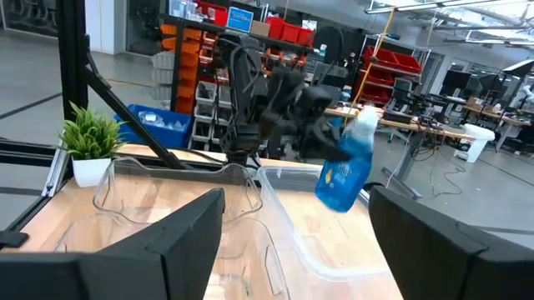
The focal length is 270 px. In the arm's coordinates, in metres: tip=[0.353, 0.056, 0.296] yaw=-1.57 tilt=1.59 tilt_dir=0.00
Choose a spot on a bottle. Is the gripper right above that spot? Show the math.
Bottle: pixel (345, 170)
Spot straight below the gripper: below the image
Gap right in the image ≈ 0.130 m
Gap up in the image ≈ 0.290 m
Image right, in the arm's axes = (cos(yaw), sin(yaw)) = (cos(-1.57), sin(-1.57)) = (0.001, -1.000)
Image up, in the arm's axes = (-sin(yaw), cos(yaw)) = (1.000, 0.001)
Move = gap right × image right + gap up × image up = 0.130 × (0.001, -1.000) + 0.290 × (1.000, 0.001) = (0.290, -0.130) m
Target = tip + move = (0.353, 0.056) + (0.290, -0.130) = (0.643, -0.074) m
Length of the move = √(0.290² + (-0.130)²) = 0.318 m
Lined up (within 0.02 m)? 0.318 ≥ 0.02, so no
